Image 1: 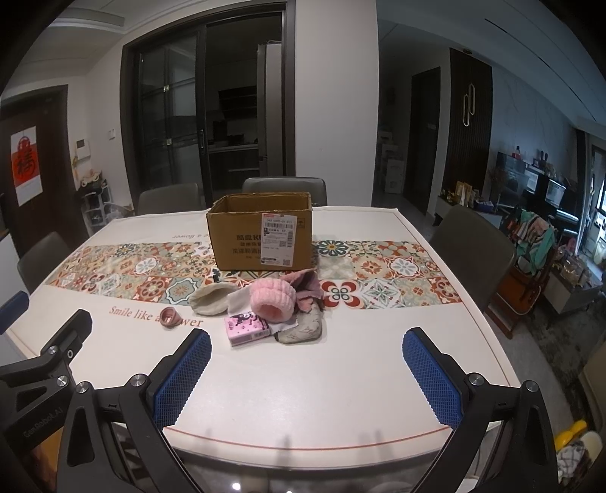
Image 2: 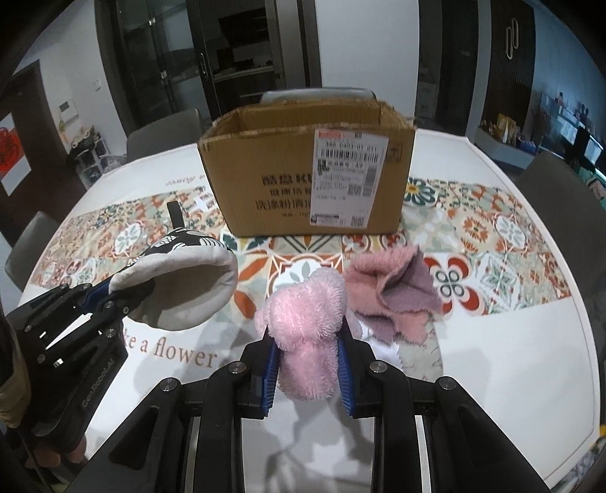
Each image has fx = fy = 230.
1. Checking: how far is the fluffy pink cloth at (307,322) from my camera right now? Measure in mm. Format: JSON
{"answer_mm": 98}
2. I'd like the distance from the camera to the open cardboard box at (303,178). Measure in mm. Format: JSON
{"answer_mm": 239}
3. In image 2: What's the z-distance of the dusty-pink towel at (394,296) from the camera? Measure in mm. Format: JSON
{"answer_mm": 215}
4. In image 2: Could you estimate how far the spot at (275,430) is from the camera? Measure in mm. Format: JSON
{"answer_mm": 170}
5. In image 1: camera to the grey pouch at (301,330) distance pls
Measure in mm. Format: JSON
{"answer_mm": 372}
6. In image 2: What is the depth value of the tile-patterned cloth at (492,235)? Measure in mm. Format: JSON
{"answer_mm": 287}
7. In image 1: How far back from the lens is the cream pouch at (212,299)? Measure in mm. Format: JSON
{"answer_mm": 415}
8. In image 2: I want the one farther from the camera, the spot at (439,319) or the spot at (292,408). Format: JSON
{"answer": "spot at (439,319)"}
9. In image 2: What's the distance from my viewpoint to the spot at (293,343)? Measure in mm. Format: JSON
{"answer_mm": 99}
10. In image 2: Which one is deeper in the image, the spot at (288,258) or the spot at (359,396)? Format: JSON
{"answer": "spot at (288,258)"}
